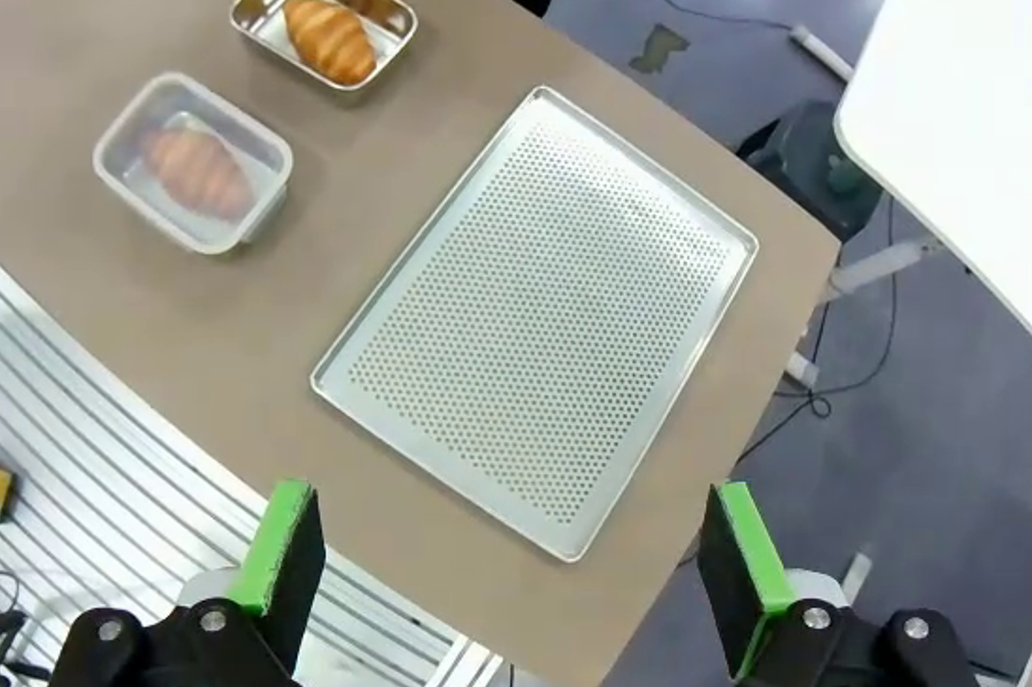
In a largest-first ranking, would it be wrong to place the bread at <326, 32> ahead of the perforated metal tray at <522, 352>?
A: no
B: yes
Answer:
B
Would a photo of the perforated metal tray at <522, 352> taken from the same distance as one of the container at <170, 100> show it smaller?
A: yes
B: no
Answer:
B
Dragging the container at <170, 100> to the left in the image: toward the centre or away from the centre?
A: away from the centre
B: toward the centre
Answer:
A
